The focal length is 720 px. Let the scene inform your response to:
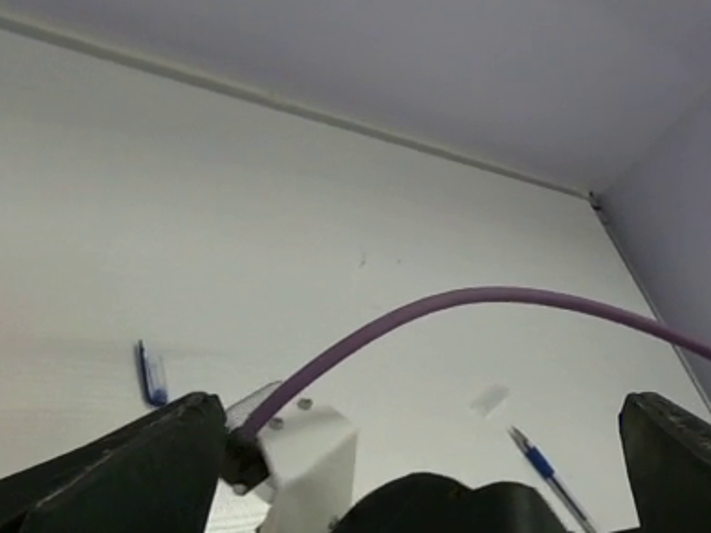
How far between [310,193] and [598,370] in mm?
351

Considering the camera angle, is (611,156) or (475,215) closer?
(475,215)

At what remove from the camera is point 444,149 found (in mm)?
886

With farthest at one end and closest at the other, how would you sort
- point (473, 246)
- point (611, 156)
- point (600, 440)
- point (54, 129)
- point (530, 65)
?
point (611, 156) > point (530, 65) > point (473, 246) > point (600, 440) > point (54, 129)

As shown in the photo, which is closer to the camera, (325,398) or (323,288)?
(325,398)

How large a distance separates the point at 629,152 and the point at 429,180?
0.372 m

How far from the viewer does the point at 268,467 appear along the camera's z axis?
0.886 feet

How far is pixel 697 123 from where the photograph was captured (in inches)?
37.32

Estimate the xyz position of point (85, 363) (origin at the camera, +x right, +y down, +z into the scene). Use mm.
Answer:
(-161, 59, 451)

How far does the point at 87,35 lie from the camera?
675 mm

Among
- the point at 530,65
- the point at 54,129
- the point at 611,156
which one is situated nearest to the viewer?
the point at 54,129

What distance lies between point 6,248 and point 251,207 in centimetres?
19.9

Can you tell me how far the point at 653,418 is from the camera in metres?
0.124

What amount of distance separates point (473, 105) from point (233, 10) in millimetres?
303

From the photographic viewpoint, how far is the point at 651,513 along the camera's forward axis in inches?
4.81

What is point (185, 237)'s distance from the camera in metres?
0.563

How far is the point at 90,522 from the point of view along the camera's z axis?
98 mm

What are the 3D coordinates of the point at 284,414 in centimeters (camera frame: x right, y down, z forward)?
(-2.8, 5.9, 28.8)

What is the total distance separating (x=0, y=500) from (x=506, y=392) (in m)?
0.577

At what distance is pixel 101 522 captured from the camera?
10.1cm

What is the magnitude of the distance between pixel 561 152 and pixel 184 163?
21.80 inches

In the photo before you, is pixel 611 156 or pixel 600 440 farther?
pixel 611 156

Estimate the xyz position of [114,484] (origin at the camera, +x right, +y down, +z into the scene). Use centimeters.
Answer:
(-3.4, 3.1, 10.5)
